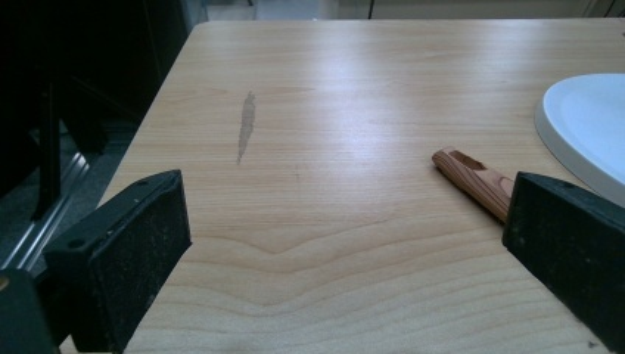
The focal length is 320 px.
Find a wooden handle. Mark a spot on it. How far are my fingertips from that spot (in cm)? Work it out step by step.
Where the fingertips would meet: pixel (341, 182), depth ≈ 11.2 cm
Wooden handle: pixel (478, 180), depth ≈ 16.9 cm
Forward = object depth - fingertip depth = 16.9 - 11.2 = 5.7 cm
Right of the fingertips ≈ 7.8 cm
Down from the fingertips ≈ 0.0 cm
Distance = √(forward² + right² + down²) = √(5.7² + 7.8² + 0.0²) = 9.7 cm
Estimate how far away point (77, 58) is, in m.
1.105
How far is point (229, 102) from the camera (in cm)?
25.1
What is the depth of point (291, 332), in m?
0.121
